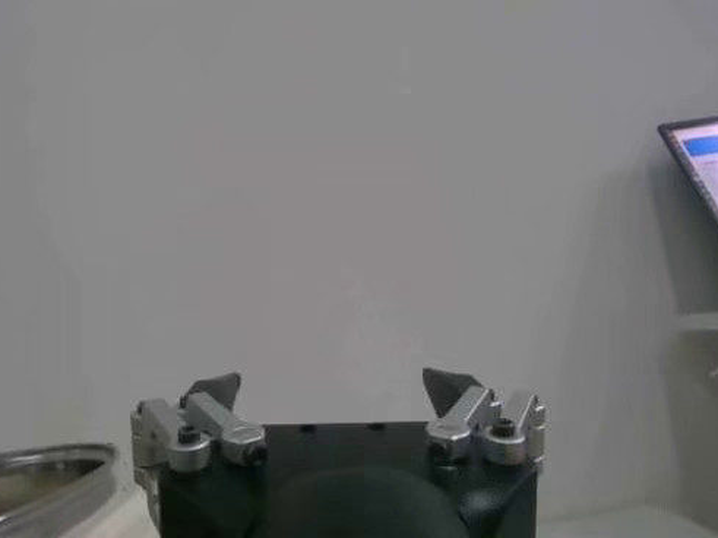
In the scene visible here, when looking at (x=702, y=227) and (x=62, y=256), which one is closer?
(x=62, y=256)

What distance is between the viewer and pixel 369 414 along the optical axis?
0.605 metres

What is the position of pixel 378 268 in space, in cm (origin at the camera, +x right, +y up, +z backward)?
(2.3, 0.1, -63.0)

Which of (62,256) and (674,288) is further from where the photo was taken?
(674,288)

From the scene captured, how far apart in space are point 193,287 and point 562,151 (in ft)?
1.721

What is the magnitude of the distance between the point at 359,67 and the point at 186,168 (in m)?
0.270

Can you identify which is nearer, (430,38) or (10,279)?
(10,279)

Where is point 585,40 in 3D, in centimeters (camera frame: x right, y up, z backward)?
(31.7, 32.1, -70.4)

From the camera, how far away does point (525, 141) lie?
26.50 inches

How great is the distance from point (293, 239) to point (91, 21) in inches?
15.95

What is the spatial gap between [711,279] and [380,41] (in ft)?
1.787

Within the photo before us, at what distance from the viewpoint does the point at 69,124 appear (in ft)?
1.990

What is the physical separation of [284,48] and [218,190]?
21.5cm

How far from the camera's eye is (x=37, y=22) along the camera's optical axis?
61.6 centimetres

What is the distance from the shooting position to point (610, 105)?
0.695 m

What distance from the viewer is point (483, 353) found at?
62.9 cm

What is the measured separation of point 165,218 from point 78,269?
129mm

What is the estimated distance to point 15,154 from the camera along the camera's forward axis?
594mm

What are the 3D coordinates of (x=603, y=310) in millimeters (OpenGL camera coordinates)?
(317, -55, -652)

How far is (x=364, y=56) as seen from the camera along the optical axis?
2.175 feet

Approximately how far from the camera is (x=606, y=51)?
706 mm
